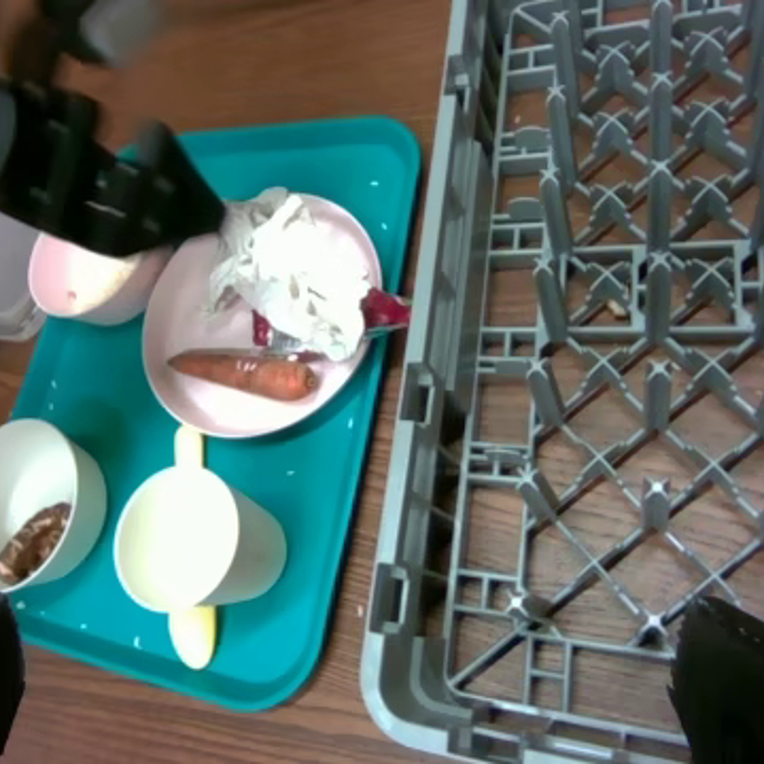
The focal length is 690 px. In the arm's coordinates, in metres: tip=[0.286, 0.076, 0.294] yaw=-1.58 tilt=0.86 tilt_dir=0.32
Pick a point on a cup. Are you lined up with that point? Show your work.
Cup: pixel (198, 550)
Going straight down, the gripper lands at: (547, 643)
Error right in the image ≈ -0.173 m
Error up in the image ≈ 0.044 m
Image right, in the arm's axes = (cos(yaw), sin(yaw)) = (cos(-1.58), sin(-1.58)) = (-0.009, -1.000)
Image up, in the arm's axes = (-sin(yaw), cos(yaw)) = (1.000, -0.009)
Move = error right · image right + error up · image up = -0.173 · (-0.009, -1.000) + 0.044 · (1.000, -0.009) = (0.046, 0.173) m
Target = tip + move = (0.286, 0.076) + (0.046, 0.173) = (0.332, 0.249) m
Length of the move = √(0.046² + 0.173²) = 0.179 m
Lined up (within 0.02 m)? 0.179 ≥ 0.02, so no
